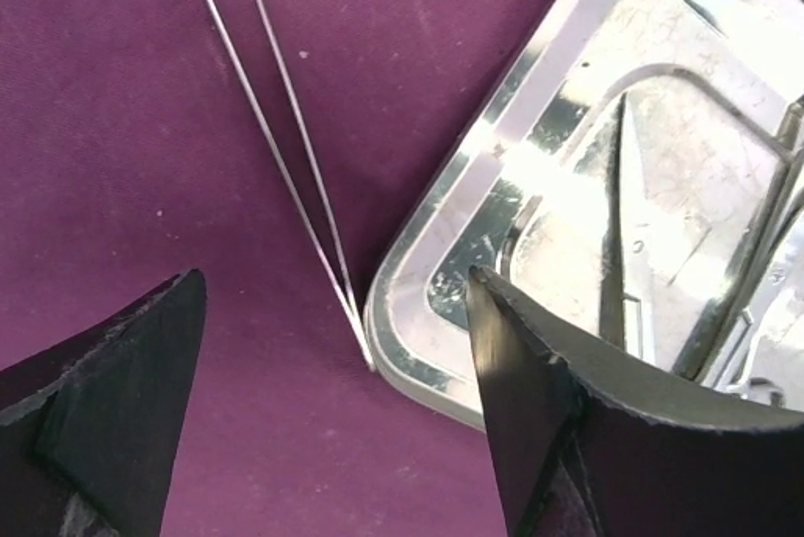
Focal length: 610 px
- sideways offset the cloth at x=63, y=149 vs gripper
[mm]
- 68 millimetres to the left to line up with the cloth at x=63, y=149.
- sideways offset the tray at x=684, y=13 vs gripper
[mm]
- 102 millimetres to the right to line up with the tray at x=684, y=13.
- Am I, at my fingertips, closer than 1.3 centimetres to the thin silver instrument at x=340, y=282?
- nope
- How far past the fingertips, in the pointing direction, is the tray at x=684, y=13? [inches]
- 3.0 inches forward.
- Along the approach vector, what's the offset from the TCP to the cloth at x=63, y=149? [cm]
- 2.6 centimetres along the approach axis.
